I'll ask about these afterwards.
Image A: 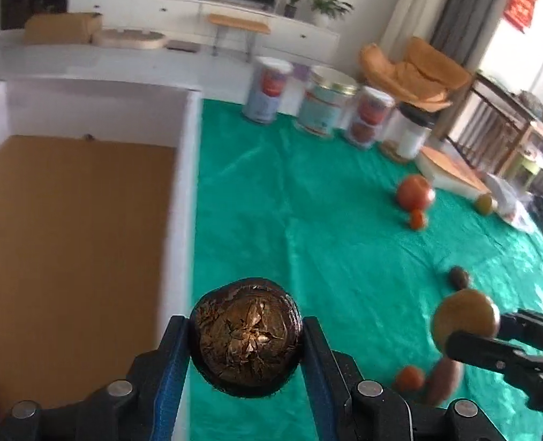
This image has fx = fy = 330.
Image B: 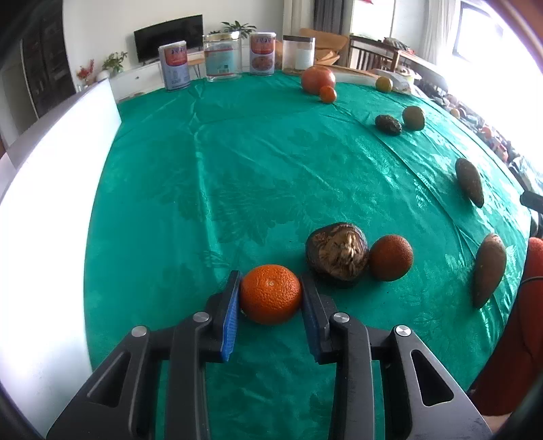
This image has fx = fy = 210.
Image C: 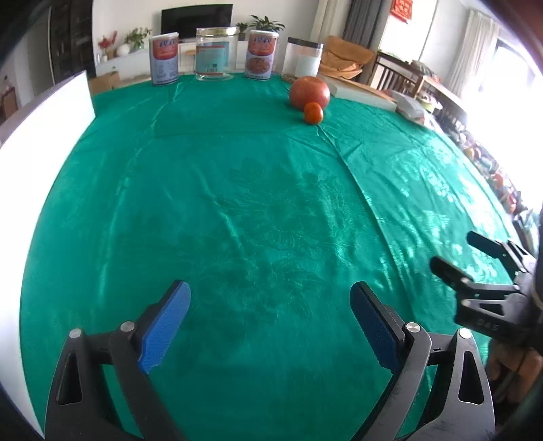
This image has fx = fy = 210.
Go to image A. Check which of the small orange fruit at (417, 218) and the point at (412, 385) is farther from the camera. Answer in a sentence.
I think the small orange fruit at (417, 218).
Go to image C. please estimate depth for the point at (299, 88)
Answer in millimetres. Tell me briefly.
274 millimeters or so.
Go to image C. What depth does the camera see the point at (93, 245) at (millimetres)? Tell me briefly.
Around 127 millimeters.
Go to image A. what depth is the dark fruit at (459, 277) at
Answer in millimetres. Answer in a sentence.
It's about 441 millimeters away.
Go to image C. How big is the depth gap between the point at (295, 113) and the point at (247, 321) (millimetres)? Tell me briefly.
Approximately 178 millimeters.
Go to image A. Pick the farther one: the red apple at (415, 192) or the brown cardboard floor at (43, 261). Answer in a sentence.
I think the red apple.
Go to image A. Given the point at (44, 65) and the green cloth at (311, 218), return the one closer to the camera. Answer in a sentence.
The green cloth at (311, 218) is in front.
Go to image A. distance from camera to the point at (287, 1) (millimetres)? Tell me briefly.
Estimated at 2415 millimeters.
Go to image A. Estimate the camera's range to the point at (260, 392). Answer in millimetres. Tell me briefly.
About 98 millimeters from the camera.
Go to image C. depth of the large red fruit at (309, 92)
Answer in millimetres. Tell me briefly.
Around 269 millimeters.
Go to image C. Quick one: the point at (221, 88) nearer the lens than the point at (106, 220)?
no
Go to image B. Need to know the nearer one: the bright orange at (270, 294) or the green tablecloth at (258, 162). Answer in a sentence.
The bright orange is nearer.
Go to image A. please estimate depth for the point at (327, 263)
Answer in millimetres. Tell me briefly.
404 millimeters, roughly.
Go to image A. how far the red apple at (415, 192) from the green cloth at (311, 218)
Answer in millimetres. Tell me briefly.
Roughly 205 millimeters.
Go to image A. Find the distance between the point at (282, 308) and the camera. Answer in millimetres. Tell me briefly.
Estimated at 106 millimeters.
